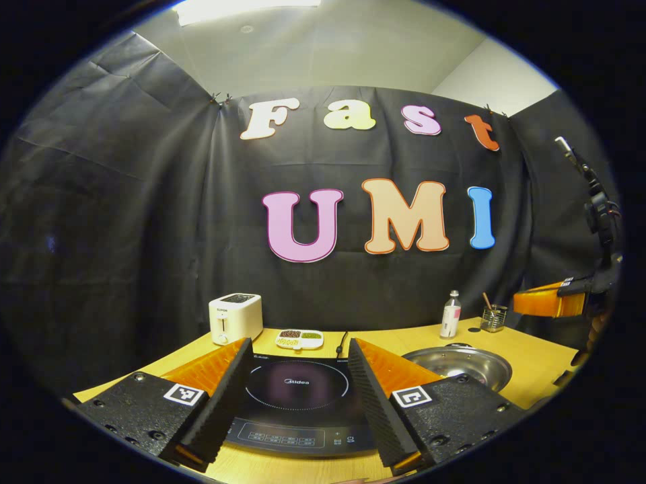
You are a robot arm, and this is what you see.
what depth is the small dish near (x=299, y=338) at Close to 66.4cm.
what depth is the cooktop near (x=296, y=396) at Close to 29.0cm.
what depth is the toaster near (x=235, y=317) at Close to 55.8cm.
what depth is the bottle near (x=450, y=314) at Close to 59.2cm.
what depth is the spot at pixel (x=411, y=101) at Close to 82.7cm.
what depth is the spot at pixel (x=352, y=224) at Close to 79.6cm.
